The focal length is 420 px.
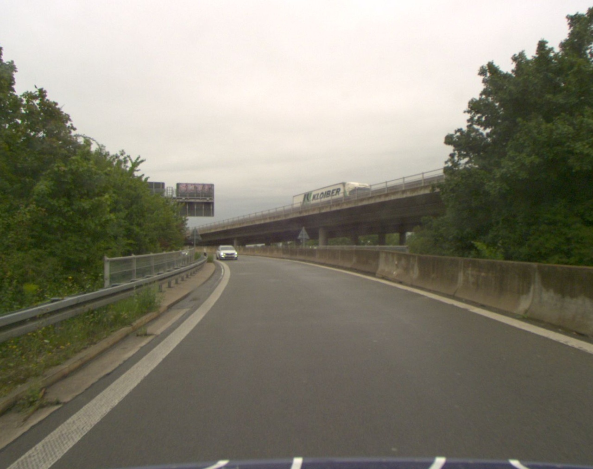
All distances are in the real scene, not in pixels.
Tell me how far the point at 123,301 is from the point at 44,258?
9.72ft

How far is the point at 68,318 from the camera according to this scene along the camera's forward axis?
657cm

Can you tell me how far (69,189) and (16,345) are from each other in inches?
328

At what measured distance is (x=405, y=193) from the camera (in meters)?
36.4

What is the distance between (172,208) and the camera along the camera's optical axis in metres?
32.1

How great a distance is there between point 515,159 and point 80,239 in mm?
13112

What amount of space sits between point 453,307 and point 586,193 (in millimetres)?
4380

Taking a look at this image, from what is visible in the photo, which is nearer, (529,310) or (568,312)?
(568,312)

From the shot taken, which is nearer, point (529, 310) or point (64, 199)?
point (529, 310)

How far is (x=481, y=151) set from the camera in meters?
13.1

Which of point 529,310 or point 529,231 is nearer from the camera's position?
point 529,310

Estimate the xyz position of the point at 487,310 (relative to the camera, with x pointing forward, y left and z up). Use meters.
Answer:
(8.79, -4.02, -1.60)

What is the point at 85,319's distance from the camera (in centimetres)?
691

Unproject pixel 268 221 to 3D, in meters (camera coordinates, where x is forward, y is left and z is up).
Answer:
(61.42, 4.03, 1.77)

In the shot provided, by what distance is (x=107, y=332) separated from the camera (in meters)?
7.77

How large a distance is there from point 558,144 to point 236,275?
639 inches

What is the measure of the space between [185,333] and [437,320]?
5.07 meters

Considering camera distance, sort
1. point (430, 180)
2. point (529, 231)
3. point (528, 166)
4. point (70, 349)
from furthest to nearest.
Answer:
point (430, 180) > point (529, 231) > point (528, 166) > point (70, 349)

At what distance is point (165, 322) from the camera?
9.57m

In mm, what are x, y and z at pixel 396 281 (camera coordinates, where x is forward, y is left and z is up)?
(14976, -3561, -1675)

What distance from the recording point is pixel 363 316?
9458 mm

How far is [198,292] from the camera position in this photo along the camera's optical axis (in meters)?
14.9

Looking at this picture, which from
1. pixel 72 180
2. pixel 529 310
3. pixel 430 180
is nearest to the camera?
pixel 529 310
